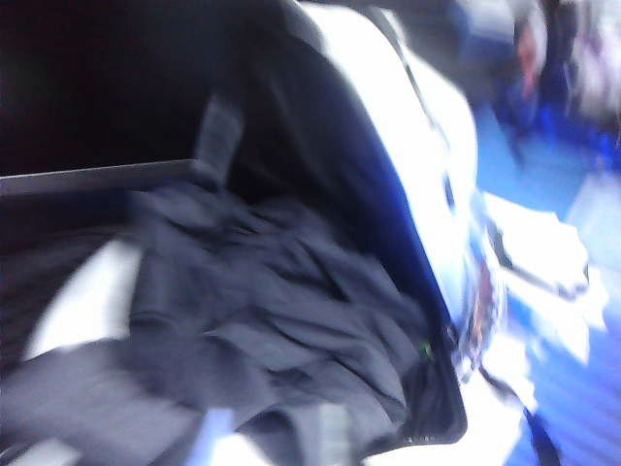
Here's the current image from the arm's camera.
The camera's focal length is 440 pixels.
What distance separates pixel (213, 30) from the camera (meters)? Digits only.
0.449
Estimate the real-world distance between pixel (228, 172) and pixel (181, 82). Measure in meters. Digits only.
0.140
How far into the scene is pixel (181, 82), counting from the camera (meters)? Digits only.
0.446
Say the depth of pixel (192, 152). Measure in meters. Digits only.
0.505
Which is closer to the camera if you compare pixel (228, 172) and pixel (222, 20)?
pixel (222, 20)
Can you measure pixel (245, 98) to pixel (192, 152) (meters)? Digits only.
0.091
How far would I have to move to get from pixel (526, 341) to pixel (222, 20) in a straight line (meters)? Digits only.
0.589
